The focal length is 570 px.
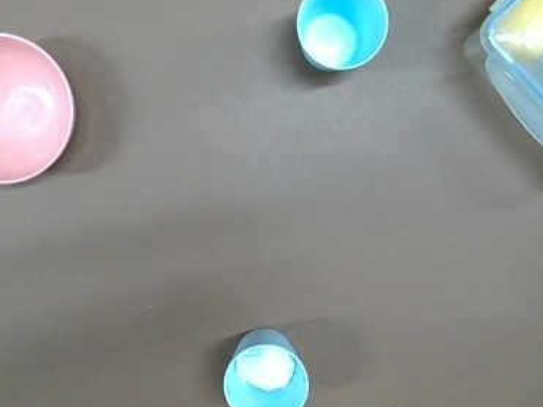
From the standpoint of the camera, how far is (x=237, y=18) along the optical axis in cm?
55.7

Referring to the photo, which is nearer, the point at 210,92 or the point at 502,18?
the point at 502,18

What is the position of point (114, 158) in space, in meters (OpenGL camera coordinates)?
(-0.158, 0.045, -0.566)

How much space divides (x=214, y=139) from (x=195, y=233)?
97 mm

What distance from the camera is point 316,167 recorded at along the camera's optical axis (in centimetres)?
57.1

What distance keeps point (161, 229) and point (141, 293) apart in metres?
0.071

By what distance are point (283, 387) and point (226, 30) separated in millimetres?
357

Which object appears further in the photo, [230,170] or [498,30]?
[230,170]

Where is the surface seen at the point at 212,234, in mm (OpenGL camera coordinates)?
(-60, -32, -575)

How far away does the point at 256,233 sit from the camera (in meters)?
0.576

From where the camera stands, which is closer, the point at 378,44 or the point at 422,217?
the point at 378,44

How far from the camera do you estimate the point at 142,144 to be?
1.855 feet

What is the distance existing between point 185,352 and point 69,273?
14.5 cm

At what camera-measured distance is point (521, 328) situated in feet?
1.934

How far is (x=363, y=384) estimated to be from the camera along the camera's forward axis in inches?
23.31

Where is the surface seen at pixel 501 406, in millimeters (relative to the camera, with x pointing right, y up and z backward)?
(241, -213, -596)

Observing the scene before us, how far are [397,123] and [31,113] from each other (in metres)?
0.363

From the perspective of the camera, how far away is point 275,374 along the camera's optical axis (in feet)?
1.837

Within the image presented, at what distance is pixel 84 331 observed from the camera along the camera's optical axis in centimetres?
58.1

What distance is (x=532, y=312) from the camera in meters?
0.588

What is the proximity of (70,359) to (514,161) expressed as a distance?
19.60 inches
